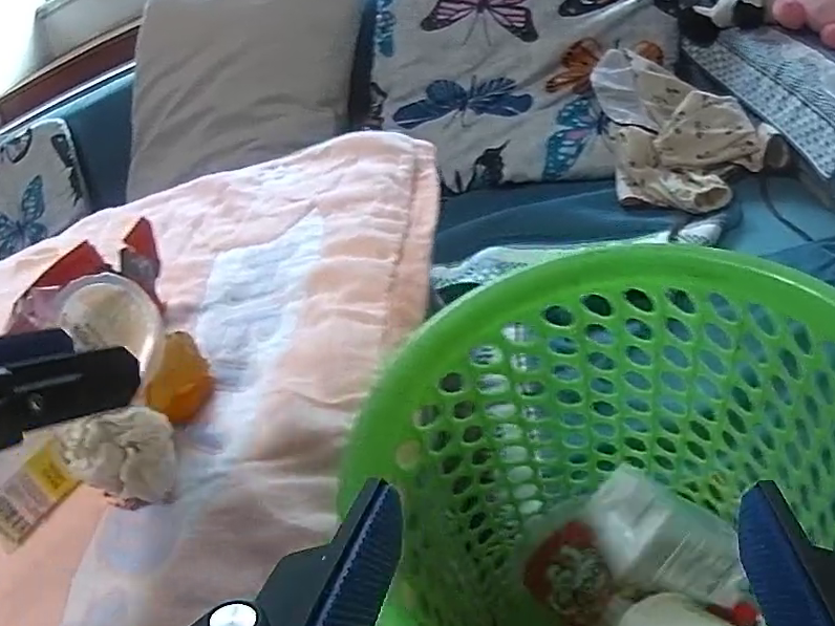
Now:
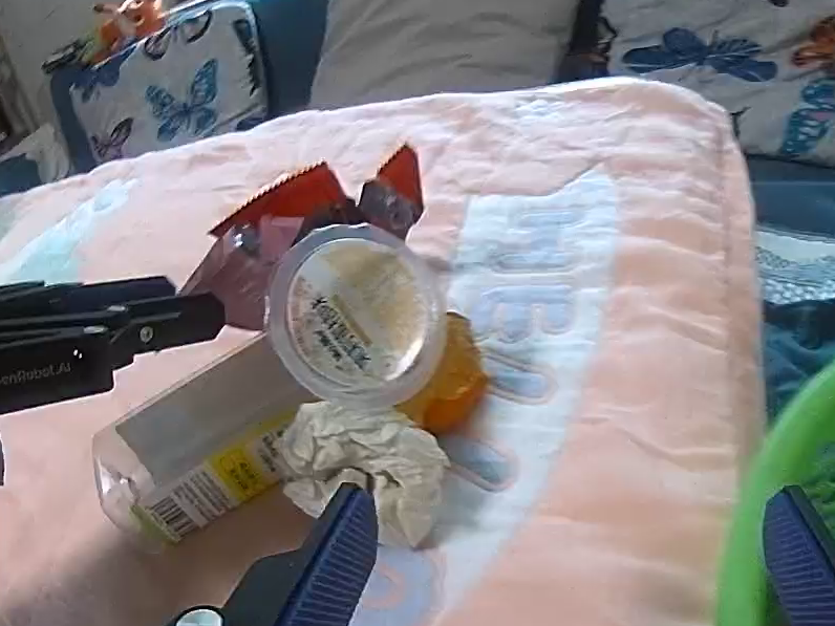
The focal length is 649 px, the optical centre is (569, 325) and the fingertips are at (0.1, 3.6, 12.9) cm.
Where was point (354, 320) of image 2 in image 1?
[103, 340]
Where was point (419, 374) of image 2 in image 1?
[149, 374]
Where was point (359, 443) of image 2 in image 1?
[110, 422]
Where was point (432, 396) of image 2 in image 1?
[169, 393]
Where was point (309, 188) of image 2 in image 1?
[77, 261]
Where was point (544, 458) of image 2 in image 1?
[248, 424]
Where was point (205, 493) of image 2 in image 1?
[28, 492]
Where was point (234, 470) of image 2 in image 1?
[45, 470]
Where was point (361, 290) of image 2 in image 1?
[105, 318]
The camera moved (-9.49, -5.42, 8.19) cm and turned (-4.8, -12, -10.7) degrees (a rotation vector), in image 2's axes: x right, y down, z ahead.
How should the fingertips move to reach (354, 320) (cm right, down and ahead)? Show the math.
In image 1: (103, 340)
Lens distortion: too large to triangulate
Estimated depth ≈ 22.7 cm
Right of the camera ≈ -7.8 cm
Down from the camera ≈ -0.2 cm
From the fingertips = (right, down, depth) − fingertips = (-7.8, -0.2, 22.7) − (0.1, 3.6, 12.9) = (-7.9, -3.8, 9.8) cm
Would closing now pinch that exact spot? no
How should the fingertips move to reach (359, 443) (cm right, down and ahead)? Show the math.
In image 1: (110, 422)
Lens distortion: large, but it has little effect on this depth
Without the rotation = (110, 422) rotated by (4.8, 12, 10.7) degrees = (287, 294)
Disparity in y = 294 − 443 = -149 px
Pixels from centre = 294 − 325 = -31 px
Depth = (focal length × move down − pixels from centre × move ahead) / disparity = (649 × (-5.42) − (-31) × 8.19) / (-149) = (-3517.58 − (-253.89)) / (-149) = -3263.69 / (-149) = 21.9 cm
Right of the camera ≈ -7.5 cm
Down from the camera ≈ 4.2 cm
From the fingertips = (right, down, depth) − fingertips = (-7.5, 4.2, 21.9) − (0.1, 3.6, 12.9) = (-7.6, 0.6, 9.0) cm
Would closing now pinch that exact spot? no
